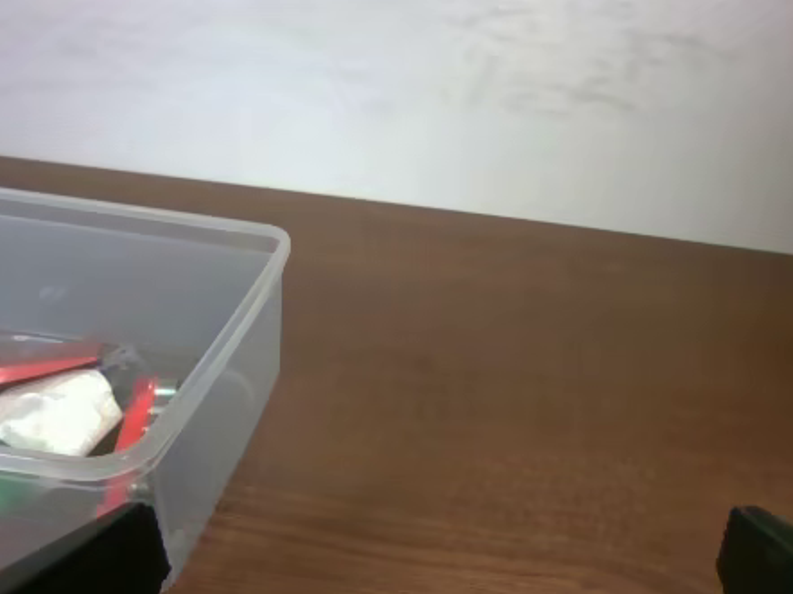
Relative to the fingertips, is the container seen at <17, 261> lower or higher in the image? Higher
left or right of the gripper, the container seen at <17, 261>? Left
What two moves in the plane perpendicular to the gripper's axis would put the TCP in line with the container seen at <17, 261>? Left: 10.3 inches, down: 1.7 inches
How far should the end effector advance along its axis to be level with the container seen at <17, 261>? 10.5 inches
